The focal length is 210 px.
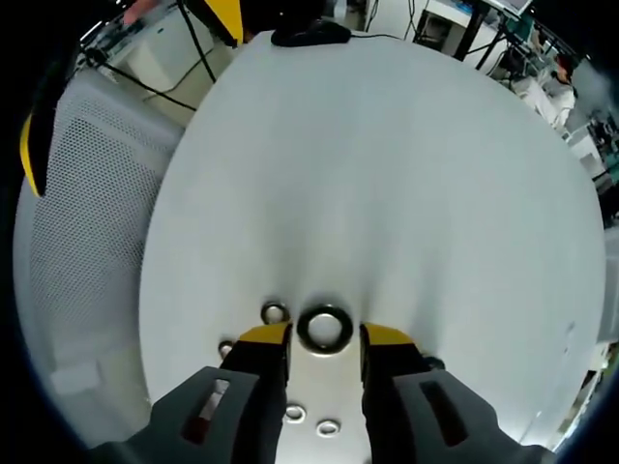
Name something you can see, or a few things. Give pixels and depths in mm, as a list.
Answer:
- large dark washer [304, 328]: 119 mm

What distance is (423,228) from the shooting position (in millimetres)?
130

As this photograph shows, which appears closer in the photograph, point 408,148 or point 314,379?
point 314,379

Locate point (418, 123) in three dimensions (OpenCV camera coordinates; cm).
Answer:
(9.2, -10.3, 15.0)

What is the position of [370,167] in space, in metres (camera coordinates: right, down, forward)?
(0.039, -0.050, 0.140)

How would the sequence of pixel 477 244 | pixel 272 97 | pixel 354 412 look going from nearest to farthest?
pixel 354 412 → pixel 477 244 → pixel 272 97

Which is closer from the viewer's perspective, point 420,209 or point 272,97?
point 420,209

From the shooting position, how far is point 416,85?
16.2 centimetres

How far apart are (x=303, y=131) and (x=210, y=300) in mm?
144

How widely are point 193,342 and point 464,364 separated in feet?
0.689

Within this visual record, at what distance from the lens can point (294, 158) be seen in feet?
0.473

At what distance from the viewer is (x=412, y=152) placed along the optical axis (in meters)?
0.143

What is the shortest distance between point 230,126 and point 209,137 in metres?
0.022

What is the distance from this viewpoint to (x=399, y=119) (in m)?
0.150

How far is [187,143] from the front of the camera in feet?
0.508

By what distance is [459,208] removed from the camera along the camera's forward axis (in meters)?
0.133

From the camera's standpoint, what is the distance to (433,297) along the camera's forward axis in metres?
0.120

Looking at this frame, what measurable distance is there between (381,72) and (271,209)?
195mm
